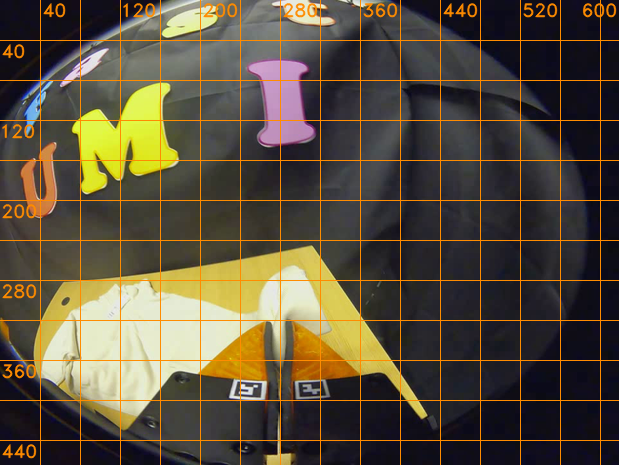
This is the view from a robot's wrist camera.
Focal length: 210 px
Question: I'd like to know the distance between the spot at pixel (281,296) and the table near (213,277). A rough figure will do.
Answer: 46 centimetres

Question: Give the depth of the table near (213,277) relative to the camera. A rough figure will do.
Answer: 54 centimetres

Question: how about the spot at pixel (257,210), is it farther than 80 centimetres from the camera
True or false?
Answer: False

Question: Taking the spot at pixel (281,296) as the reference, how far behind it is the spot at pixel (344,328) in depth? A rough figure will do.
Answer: 23 centimetres

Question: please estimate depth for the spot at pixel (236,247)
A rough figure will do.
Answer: 61 centimetres

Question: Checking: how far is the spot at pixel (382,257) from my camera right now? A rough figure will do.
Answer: 78 centimetres

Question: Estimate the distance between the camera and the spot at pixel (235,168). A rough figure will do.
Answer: 49 centimetres

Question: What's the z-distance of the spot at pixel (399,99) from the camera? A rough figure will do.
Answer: 51 centimetres

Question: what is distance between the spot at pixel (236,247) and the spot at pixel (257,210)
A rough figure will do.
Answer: 15 centimetres

